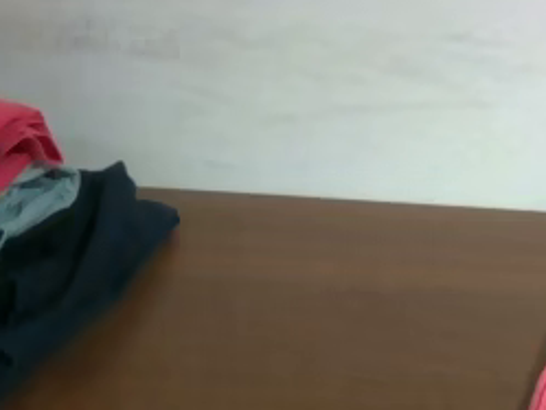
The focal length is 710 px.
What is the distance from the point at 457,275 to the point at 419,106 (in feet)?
0.520

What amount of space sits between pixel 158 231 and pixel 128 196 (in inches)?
1.35

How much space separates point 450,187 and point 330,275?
0.179m

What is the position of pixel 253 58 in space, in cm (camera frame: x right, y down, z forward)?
(-1.5, -11.7, 59.1)

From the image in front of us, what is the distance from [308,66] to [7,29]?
0.239 metres

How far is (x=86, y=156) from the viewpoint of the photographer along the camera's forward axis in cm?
63.1

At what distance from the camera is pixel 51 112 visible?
0.616 m

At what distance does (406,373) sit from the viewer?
0.404m

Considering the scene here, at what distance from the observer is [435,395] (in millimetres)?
386

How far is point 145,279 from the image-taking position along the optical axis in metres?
0.491

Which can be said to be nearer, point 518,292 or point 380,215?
point 518,292

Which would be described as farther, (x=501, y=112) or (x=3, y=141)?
(x=501, y=112)

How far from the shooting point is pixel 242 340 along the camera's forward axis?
16.90 inches

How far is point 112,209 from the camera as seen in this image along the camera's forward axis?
0.485 meters

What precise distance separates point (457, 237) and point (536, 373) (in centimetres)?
17.8

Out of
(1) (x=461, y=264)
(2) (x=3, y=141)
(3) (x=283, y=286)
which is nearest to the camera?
(2) (x=3, y=141)

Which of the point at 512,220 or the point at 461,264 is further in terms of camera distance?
the point at 512,220

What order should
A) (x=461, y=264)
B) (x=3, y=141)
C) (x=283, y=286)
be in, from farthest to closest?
1. (x=461, y=264)
2. (x=283, y=286)
3. (x=3, y=141)

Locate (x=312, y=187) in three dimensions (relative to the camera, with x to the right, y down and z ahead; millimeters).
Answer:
(36, -14, 633)

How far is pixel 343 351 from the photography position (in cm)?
42.3

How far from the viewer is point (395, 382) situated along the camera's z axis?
0.398 metres

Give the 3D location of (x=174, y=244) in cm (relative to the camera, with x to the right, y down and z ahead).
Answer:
(-7.3, 3.1, 54.1)

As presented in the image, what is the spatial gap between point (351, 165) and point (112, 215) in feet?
0.755
